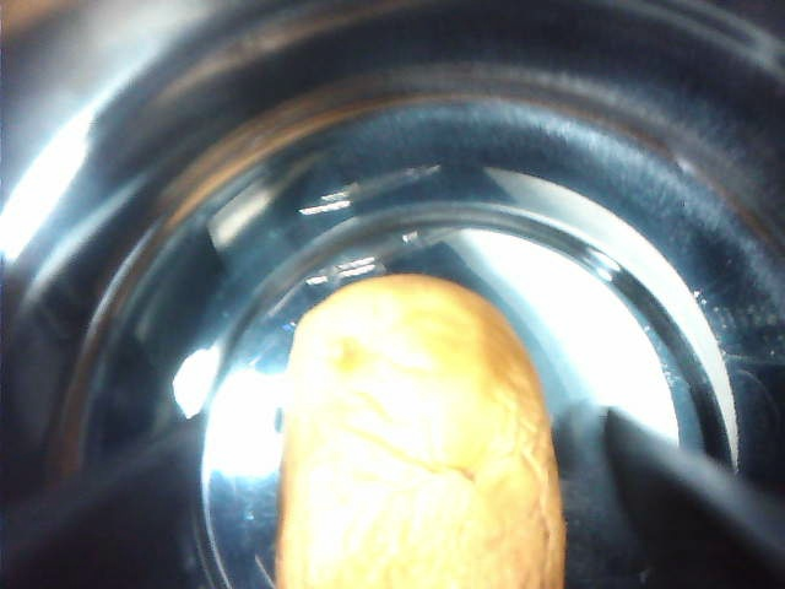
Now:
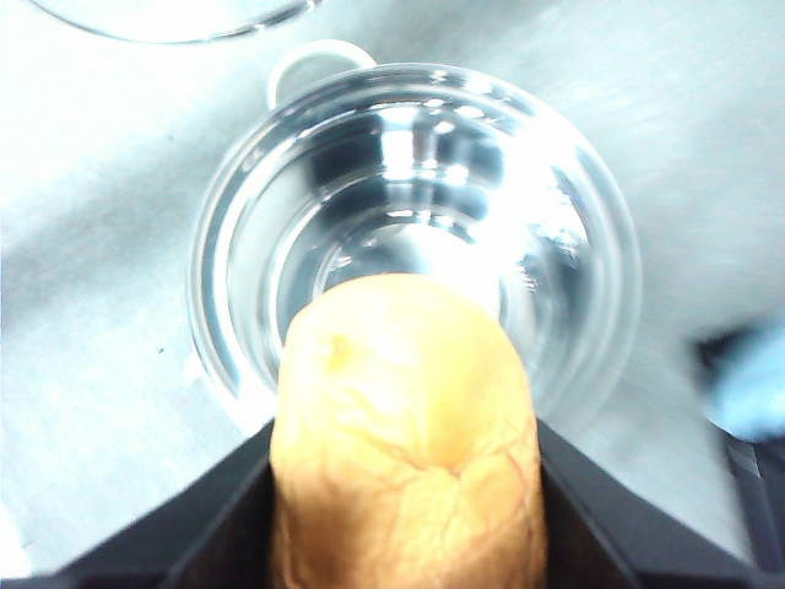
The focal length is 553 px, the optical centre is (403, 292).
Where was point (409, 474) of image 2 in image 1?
moved
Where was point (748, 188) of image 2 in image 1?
out of view
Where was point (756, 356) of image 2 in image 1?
out of view
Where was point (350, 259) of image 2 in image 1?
hidden
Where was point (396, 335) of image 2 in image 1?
moved
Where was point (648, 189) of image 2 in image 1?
out of view
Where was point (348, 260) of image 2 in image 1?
hidden
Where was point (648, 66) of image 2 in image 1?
out of view
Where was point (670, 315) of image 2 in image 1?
out of view
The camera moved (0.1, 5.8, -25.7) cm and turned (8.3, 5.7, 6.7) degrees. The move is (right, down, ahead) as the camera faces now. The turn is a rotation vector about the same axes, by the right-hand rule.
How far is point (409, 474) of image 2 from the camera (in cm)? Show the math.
In image 1: it moved, so can't triangulate
Depth by eye ≈ 8.2 cm
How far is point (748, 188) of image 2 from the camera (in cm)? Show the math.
In image 1: out of view, so can't triangulate
Depth by eye ≈ 44.9 cm
